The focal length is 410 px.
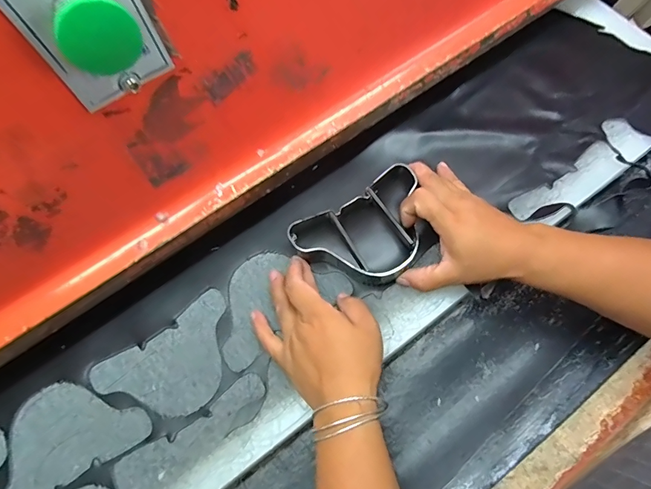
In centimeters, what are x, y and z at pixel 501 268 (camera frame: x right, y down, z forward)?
(16.4, 2.3, 36.8)

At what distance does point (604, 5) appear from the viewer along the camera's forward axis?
54.2 cm

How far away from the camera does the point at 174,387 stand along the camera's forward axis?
0.39 m

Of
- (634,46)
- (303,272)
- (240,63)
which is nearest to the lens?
(240,63)

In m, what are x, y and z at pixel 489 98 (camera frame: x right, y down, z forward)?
(0.201, -0.175, 0.493)

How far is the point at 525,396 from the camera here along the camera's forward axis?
14.90 inches

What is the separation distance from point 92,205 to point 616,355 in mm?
500

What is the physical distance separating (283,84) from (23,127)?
0.19 meters

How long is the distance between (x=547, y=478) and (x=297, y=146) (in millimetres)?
387

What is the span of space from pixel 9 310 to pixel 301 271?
23.5 centimetres

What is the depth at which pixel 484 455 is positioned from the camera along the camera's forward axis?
1.174 ft

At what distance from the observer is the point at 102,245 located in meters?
0.37

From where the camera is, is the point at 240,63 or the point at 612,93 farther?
the point at 612,93

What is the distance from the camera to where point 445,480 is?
35.6 centimetres

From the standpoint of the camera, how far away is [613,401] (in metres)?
0.37

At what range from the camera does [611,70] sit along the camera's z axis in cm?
50.4

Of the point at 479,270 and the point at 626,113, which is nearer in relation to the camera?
the point at 479,270

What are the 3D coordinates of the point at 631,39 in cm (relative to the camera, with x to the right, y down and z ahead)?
(40.1, -26.5, 52.2)

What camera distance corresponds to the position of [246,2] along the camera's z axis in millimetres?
286

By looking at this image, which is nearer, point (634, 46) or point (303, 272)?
point (303, 272)

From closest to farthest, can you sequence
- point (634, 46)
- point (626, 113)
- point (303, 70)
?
point (303, 70) < point (626, 113) < point (634, 46)

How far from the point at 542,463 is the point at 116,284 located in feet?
1.38

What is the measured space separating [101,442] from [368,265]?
0.962ft
